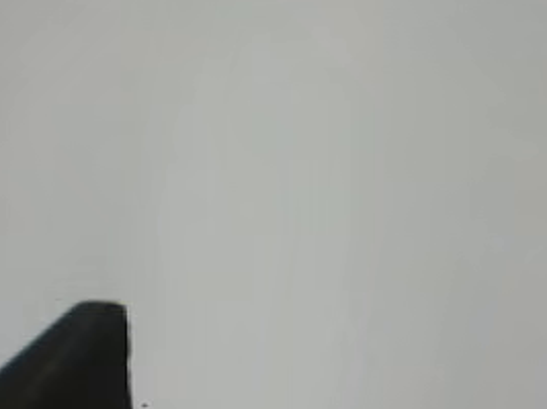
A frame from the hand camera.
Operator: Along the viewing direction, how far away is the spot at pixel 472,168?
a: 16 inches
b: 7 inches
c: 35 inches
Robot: a
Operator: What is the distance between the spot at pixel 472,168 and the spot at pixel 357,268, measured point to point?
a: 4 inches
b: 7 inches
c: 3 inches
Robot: c
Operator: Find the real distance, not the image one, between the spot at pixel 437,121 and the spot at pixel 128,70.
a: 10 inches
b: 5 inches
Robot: b
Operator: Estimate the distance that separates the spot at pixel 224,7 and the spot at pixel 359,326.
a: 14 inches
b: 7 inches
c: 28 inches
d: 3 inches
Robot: b
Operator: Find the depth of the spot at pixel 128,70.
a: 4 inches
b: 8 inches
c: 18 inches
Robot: c
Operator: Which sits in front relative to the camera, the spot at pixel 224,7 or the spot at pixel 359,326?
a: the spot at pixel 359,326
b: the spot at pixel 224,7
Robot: a
